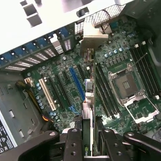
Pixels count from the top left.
How far does the camera sit from the point at (100, 19)? [mm]
=> 281
Along the viewing direction, how far away is the gpu located at (87, 124)? [mm]
=> 139
Is the motherboard located at (64, 101) at a shallower depth than the point at (159, 22)? Yes or no?
=> No
How far is the CPU socket located at (126, 84) from me, looking through this camera? [mm]
=> 348
